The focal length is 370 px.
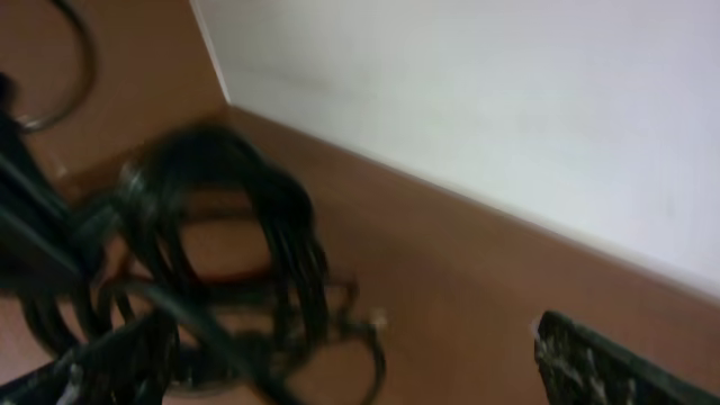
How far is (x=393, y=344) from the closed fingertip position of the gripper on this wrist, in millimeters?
362

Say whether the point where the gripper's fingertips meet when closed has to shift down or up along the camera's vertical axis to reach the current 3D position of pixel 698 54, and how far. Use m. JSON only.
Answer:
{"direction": "up", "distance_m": 0.173}

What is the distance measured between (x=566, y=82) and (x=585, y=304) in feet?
0.889

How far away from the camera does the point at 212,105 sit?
0.993 m

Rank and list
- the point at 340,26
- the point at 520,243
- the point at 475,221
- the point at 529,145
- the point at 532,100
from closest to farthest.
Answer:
the point at 532,100, the point at 529,145, the point at 520,243, the point at 475,221, the point at 340,26

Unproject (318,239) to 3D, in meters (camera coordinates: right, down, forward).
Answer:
(-0.060, 0.060, 0.575)

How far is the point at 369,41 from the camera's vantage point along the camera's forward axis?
592 mm

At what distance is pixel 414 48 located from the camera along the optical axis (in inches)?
21.37

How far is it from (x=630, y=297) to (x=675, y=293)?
0.181ft

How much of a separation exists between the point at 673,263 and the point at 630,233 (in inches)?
2.29

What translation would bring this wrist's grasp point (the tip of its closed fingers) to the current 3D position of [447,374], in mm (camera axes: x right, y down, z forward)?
(99, 154, 302)

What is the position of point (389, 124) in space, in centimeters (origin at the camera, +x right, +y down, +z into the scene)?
(5.9, -13.8, 65.9)

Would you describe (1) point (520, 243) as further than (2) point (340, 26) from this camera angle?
No

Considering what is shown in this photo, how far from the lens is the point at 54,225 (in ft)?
0.403

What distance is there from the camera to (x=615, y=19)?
368 millimetres

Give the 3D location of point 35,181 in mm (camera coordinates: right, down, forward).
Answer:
(-113, -7, 126)

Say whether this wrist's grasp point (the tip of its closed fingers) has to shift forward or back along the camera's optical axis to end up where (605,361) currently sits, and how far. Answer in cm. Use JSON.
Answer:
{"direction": "back", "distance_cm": 2.6}

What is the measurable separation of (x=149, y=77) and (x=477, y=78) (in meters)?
0.746

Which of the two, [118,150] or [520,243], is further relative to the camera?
[118,150]

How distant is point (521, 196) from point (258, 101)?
2.190ft

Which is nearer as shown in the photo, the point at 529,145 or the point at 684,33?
the point at 684,33

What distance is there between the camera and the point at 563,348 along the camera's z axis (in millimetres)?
83

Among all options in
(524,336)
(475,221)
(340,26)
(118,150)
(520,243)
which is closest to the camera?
(524,336)

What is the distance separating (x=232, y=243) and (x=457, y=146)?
15.43 inches

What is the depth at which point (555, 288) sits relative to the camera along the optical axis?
469 mm

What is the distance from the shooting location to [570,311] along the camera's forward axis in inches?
17.41

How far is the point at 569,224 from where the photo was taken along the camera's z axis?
52.3 cm
